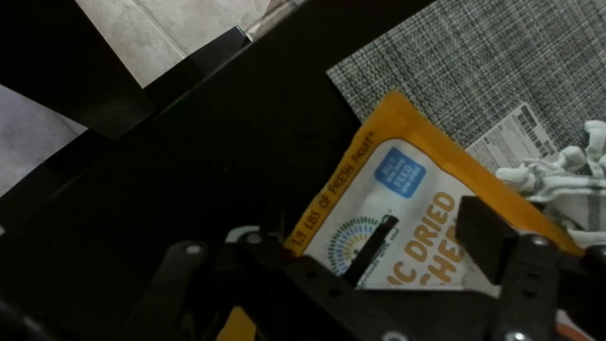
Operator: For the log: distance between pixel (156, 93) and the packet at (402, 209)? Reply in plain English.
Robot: Close to 27.4 inches.
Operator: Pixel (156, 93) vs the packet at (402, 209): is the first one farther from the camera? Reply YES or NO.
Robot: YES.
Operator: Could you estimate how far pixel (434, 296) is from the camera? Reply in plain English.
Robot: It's 3.7 inches away.
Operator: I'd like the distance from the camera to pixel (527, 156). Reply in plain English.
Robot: Somewhere near 7.7 inches.
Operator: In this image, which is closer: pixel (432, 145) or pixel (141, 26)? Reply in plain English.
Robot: Pretty sure it's pixel (432, 145).
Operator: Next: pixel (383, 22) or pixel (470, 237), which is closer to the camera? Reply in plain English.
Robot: I'd say pixel (470, 237).
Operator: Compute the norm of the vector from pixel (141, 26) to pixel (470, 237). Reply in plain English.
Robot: approx 37.6 inches
